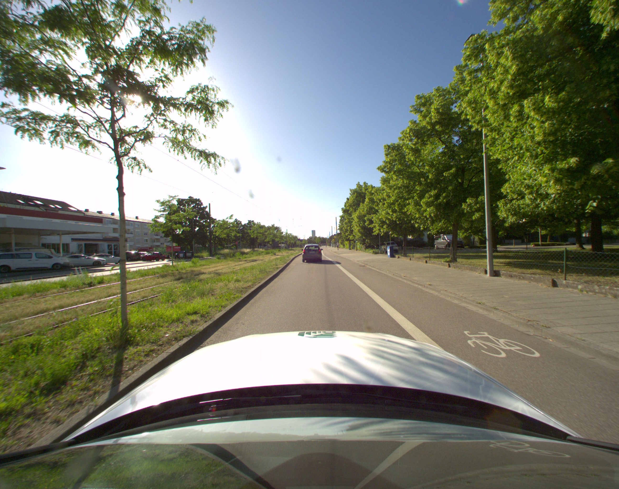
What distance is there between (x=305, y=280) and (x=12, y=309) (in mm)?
8219

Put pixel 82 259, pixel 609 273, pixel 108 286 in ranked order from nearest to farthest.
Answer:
1. pixel 609 273
2. pixel 108 286
3. pixel 82 259

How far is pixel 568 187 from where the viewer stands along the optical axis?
534 cm

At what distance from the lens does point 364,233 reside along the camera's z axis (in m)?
29.0

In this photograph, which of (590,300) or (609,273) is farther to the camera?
(609,273)

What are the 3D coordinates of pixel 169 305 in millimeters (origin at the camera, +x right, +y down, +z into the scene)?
(-3383, 1452, 5419)

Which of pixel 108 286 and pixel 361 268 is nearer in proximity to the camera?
pixel 108 286

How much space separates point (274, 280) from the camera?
9.84m

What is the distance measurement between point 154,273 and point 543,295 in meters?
18.1

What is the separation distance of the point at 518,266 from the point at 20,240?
49802 millimetres

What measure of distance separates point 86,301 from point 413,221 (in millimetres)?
15272

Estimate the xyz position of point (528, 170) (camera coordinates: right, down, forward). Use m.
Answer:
(5.26, -1.76, 5.67)

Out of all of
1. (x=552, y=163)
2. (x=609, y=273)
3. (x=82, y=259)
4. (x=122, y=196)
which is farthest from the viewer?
(x=82, y=259)

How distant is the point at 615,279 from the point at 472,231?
14.5 m

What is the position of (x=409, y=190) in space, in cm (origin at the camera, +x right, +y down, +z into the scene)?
(514, -280, 1242)

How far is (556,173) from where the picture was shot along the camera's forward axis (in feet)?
14.9

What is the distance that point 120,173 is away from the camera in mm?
3686

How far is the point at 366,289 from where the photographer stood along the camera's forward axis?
25.0ft

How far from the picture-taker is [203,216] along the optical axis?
1844 inches

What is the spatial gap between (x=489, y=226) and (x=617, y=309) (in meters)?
4.58

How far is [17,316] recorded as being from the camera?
557 centimetres

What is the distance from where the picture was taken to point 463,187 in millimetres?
12100

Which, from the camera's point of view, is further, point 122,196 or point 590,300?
point 590,300
